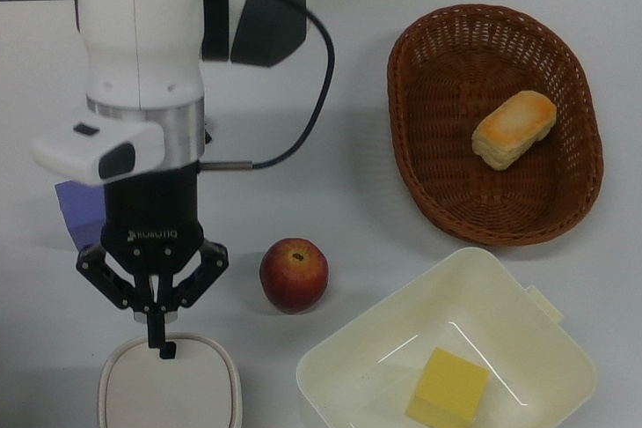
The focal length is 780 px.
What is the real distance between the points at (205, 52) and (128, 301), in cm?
21.6
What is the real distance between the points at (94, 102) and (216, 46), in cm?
11.8
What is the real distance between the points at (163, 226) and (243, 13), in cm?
17.5
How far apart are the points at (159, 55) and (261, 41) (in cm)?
11.1
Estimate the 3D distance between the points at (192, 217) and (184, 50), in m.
0.137
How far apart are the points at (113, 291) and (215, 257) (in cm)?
9.2
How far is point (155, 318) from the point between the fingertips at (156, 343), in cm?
2.7
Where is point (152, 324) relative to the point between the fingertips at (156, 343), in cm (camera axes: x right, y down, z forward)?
0.0, -1.8, -2.4
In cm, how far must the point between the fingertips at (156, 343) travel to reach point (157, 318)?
3.5
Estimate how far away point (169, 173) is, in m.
0.616
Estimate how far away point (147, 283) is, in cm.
65.7
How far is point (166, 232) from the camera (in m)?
0.615
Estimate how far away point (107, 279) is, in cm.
65.8
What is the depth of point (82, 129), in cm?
56.2
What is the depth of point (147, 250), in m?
0.648
